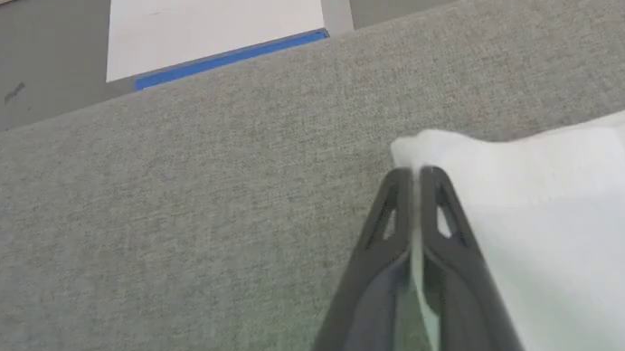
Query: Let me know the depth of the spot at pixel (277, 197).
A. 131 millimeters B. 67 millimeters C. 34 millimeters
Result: A. 131 millimeters
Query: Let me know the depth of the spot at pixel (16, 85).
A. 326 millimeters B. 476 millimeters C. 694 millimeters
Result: C. 694 millimeters
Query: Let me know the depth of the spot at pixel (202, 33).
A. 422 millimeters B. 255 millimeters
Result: A. 422 millimeters
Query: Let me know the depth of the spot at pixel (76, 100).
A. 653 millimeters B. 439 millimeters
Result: A. 653 millimeters
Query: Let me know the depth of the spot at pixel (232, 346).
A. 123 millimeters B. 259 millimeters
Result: A. 123 millimeters
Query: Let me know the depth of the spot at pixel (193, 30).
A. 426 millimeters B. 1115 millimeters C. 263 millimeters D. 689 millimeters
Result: A. 426 millimeters
